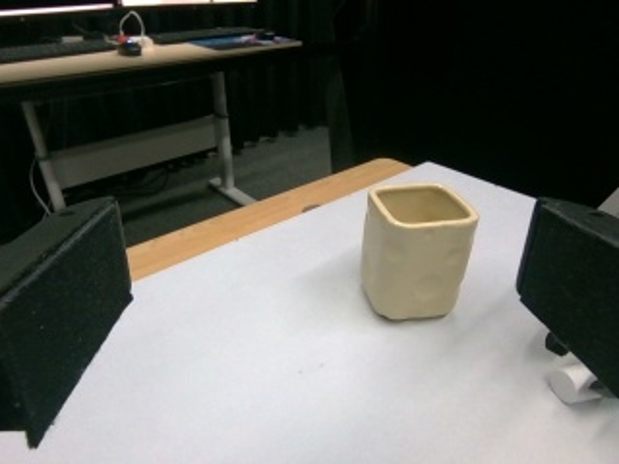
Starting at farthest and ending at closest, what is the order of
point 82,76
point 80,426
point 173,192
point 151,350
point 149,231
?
point 173,192 → point 149,231 → point 82,76 → point 151,350 → point 80,426

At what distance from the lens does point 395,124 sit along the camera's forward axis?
1.599 metres

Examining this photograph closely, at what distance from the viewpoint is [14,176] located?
1.580 metres

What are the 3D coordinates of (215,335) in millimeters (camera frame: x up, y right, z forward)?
(-96, -87, 387)

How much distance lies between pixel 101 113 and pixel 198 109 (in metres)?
0.525

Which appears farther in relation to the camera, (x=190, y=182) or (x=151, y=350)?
(x=190, y=182)

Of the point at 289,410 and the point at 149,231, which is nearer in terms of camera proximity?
the point at 289,410

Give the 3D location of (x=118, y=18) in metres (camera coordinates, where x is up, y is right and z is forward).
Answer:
(0.874, -0.780, 1.679)

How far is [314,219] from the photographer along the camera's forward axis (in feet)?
1.875

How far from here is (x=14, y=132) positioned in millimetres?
1657

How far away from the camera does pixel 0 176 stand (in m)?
1.509

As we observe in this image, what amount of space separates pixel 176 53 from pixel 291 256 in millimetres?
1083

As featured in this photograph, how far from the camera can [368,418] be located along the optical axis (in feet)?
1.033

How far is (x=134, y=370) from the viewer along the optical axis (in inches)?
13.76

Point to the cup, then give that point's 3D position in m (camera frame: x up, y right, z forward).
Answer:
(418, 252), at (-0.017, 0.091, 0.356)

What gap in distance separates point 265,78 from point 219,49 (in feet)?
4.017

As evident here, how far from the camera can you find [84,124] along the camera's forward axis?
1.923m

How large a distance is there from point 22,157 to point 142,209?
529 millimetres
